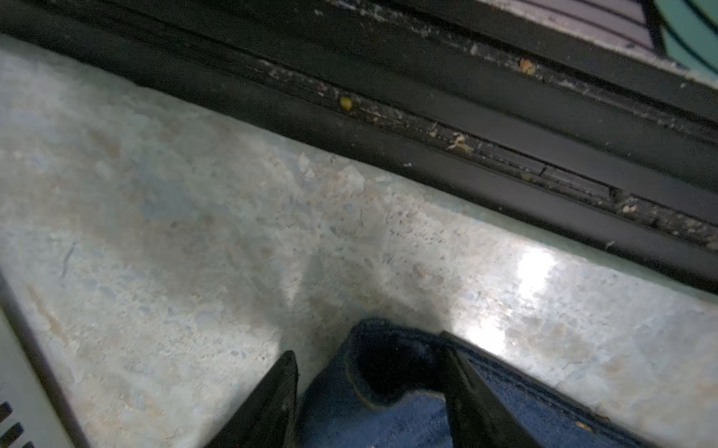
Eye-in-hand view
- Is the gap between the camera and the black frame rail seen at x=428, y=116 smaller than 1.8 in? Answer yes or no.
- No
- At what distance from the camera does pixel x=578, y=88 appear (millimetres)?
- 79 mm
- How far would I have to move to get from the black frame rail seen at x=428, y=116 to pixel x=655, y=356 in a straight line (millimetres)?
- 116 mm
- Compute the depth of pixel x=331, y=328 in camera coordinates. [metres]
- 0.101 m
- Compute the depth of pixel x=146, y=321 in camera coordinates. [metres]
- 0.109 m
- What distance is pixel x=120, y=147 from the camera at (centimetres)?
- 8.8 cm
